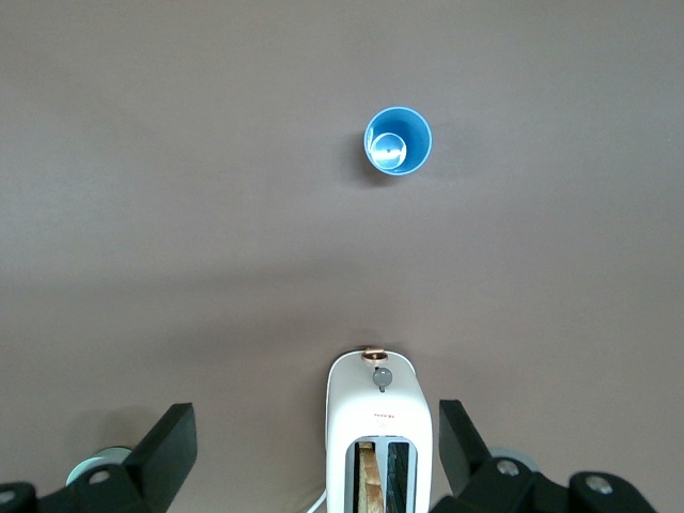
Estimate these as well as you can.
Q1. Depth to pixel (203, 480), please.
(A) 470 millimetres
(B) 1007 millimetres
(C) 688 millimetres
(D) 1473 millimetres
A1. C

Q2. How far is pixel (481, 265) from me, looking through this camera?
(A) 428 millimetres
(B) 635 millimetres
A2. B

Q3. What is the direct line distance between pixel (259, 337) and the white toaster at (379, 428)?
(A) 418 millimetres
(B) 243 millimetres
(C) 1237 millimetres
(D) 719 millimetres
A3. B

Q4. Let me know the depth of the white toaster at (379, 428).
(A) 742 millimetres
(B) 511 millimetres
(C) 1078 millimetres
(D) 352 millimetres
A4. B

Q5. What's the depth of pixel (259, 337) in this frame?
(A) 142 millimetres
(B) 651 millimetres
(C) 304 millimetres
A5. B

